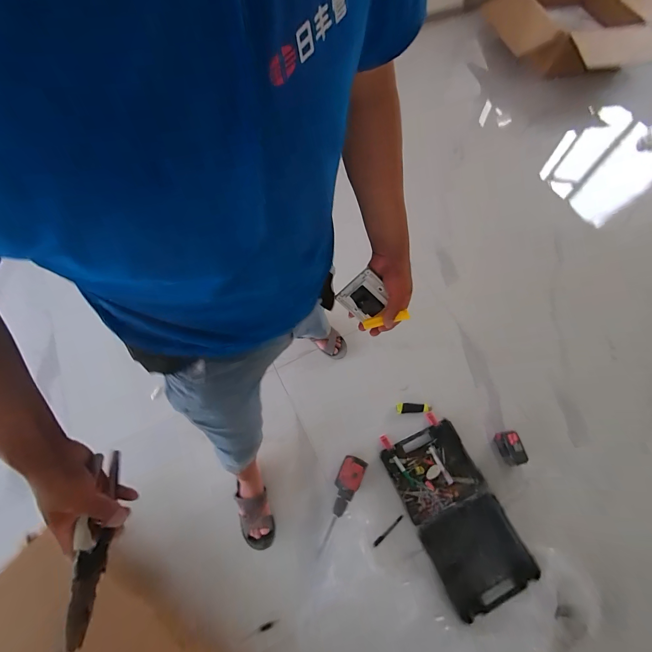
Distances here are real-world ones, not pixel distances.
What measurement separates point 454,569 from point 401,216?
3.697ft

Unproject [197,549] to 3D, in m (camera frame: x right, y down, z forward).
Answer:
(-0.458, 0.793, 1.125)

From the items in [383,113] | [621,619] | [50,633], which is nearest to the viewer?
[383,113]

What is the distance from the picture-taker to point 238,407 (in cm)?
62.8

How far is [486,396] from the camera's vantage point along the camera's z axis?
124.3cm

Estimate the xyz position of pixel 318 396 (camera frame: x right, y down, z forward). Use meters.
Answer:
(-0.028, 0.282, 1.268)

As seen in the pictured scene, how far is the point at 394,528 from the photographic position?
1069 millimetres

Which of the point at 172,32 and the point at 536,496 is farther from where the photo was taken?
the point at 536,496

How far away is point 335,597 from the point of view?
940 millimetres

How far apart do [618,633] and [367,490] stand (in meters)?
0.749

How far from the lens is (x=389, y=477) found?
113.6 cm

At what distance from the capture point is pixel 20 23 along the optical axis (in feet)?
0.393

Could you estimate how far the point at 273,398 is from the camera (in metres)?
1.249

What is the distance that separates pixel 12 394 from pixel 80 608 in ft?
0.849

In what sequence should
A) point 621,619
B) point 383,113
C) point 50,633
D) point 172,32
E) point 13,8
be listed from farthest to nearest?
point 50,633 → point 621,619 → point 383,113 → point 172,32 → point 13,8

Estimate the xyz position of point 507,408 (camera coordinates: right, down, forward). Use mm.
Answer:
(814, 370, 1425)

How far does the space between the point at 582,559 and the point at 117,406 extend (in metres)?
1.613

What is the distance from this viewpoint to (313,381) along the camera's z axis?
1.286m

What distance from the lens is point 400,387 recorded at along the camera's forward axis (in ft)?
4.177

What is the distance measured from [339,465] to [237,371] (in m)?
0.788

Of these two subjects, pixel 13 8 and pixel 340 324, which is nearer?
pixel 13 8

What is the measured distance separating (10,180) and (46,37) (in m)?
0.070

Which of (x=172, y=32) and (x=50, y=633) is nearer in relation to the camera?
(x=172, y=32)
